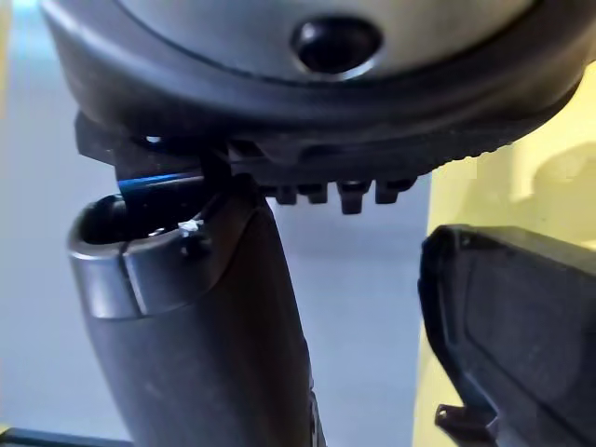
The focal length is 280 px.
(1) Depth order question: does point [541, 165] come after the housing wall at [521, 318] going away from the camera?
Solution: Yes
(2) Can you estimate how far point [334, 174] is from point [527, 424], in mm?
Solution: Roughly 123 millimetres
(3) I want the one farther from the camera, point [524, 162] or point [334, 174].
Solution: Point [524, 162]
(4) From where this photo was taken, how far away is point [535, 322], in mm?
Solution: Roughly 94 millimetres
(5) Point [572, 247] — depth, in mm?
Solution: Roughly 97 millimetres
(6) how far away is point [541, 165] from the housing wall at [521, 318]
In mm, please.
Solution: Roughly 126 millimetres
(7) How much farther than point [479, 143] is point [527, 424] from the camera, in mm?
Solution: Roughly 39 millimetres
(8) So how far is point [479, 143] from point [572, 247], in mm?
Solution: Roughly 64 millimetres
